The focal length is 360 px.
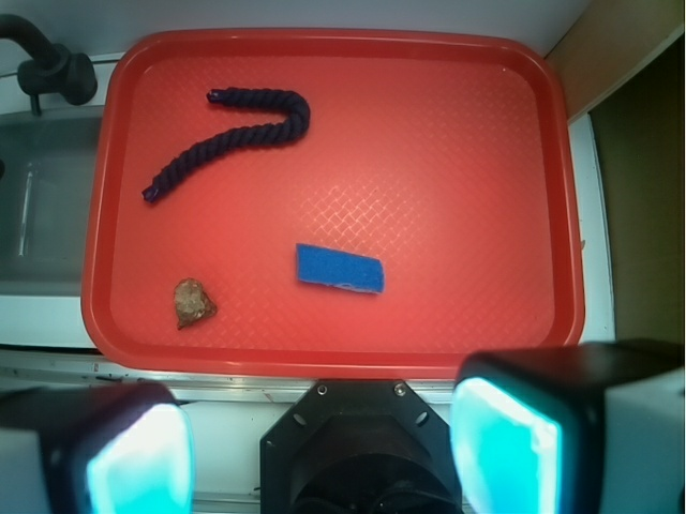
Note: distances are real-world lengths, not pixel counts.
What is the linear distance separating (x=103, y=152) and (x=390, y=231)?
0.247 metres

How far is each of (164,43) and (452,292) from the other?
0.327 metres

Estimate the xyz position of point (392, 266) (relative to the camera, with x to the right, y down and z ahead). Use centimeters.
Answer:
(5.4, 0.3, 28.7)

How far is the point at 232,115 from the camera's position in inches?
11.88

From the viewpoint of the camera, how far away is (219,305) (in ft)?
0.926

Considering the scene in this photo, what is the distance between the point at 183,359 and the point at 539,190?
0.323 meters

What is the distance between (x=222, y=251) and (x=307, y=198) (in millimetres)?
81

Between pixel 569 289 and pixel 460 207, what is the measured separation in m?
0.110

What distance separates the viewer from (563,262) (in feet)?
0.924

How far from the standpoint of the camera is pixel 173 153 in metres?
0.296

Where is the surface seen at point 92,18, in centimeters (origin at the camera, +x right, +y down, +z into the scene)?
(-20.0, -21.0, 27.7)

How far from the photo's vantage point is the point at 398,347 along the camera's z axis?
27.9 cm

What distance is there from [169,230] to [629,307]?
0.387 m

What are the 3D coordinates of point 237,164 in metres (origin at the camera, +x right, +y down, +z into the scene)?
(-0.074, -0.082, 0.296)

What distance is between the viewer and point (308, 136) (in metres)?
0.299

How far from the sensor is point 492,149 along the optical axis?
11.76 inches

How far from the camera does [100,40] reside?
0.298m

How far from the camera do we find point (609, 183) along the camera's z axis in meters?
0.290
